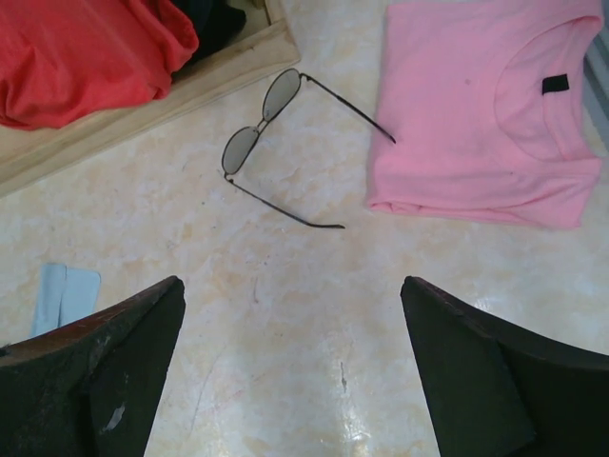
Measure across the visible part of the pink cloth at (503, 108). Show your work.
Real size ≈ 18.1 cm
Endpoints: (379, 100), (582, 114)
Size in pixels = √((582 - 379)² + (114 - 100)²) = 203 px
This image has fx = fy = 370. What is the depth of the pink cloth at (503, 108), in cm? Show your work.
Depth = focal length × real size / size in pixels = 370 × 18.1 / 203 = 33.0 cm
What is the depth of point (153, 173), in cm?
46.6
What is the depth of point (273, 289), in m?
0.388
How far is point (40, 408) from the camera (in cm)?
6.6
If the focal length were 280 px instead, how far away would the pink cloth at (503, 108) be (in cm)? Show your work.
Depth = focal length × real size / size in pixels = 280 × 18.1 / 203 = 25.0 cm
